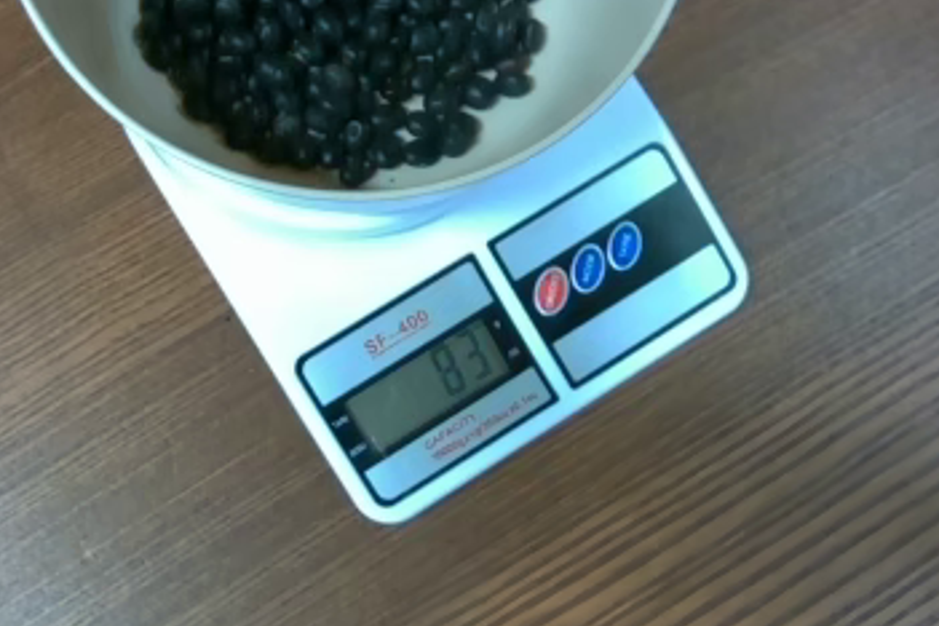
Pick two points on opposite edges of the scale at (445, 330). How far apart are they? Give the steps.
Real span ≈ 15.0 cm
Edges: (256, 340), (648, 99)
Span in the image = sqrt((648 - 256)^2 + (340 - 99)^2) = 460 px
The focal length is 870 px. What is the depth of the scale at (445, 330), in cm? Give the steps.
Distance from the camera = focal length * real span / span in the image = 870 * 15.0 / 460 = 28.4 cm
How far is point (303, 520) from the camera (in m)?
0.292
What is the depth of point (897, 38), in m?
0.317
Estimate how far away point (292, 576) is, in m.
0.290
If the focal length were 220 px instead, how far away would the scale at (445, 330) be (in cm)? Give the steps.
Distance from the camera = focal length * real span / span in the image = 220 * 15.0 / 460 = 7.2 cm
